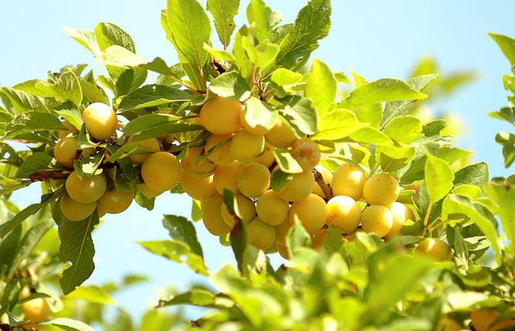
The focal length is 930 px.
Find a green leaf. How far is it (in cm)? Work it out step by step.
Location: (77, 251)
Endpoints: (70, 292), (80, 220)
Span in pixels = sqrt((80 - 70)^2 + (292 - 220)^2) = 73 px
True span ≈ 5.0 cm
Distance from the camera = focal length * true span / span in pixels = 930 * 5.0 / 73 = 63.7 cm
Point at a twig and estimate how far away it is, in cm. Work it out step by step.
Location: (322, 184)
Endpoints: (313, 168), (331, 198)
Span in pixels = sqrt((331 - 313)^2 + (198 - 168)^2) = 35 px
True span ≈ 2.3 cm
Distance from the camera = focal length * true span / span in pixels = 930 * 2.3 / 35 = 61.1 cm
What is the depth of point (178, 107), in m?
0.60
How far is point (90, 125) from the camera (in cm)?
58.8
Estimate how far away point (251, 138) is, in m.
0.54
